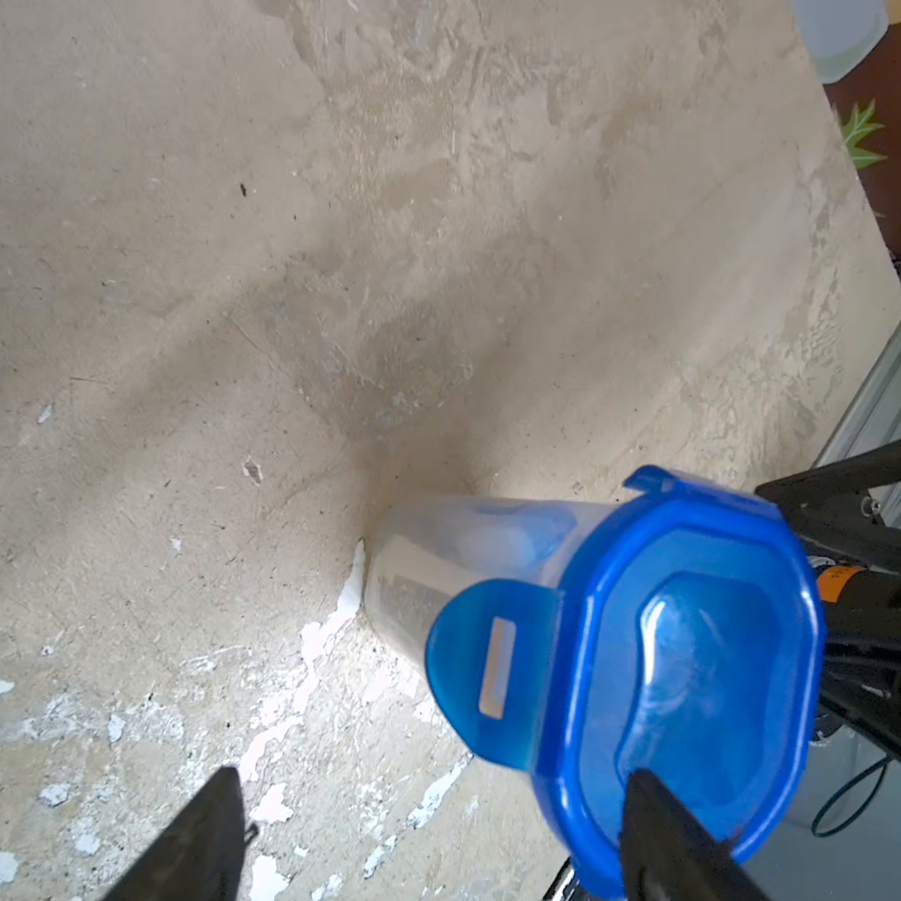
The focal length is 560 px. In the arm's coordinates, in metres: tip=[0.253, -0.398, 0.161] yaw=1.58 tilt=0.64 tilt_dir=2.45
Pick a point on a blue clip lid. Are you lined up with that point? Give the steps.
Blue clip lid: at (650, 666)
Going straight down, the gripper lands at: (280, 625)
Offset right in the image ≈ 0.057 m
Offset up in the image ≈ 0.012 m (measured parallel to the ground, though from here the point appears below the landing spot)
Image right, in the arm's axes = (cos(yaw), sin(yaw)) = (cos(1.58), sin(1.58)) = (-0.009, 1.000)
Image up, in the arm's axes = (-sin(yaw), cos(yaw)) = (-1.000, -0.009)
Move = offset right × image right + offset up × image up = 0.057 × (-0.009, 1.000) + 0.012 × (-1.000, -0.009) = (-0.013, 0.057) m
New position = tip + move = (0.253, -0.398) + (-0.013, 0.057) = (0.240, -0.341) m
Length of the move = √((-0.013)² + 0.057²) = 0.058 m
Lined up (within 0.02 m)? 0.058 ≥ 0.02, so no
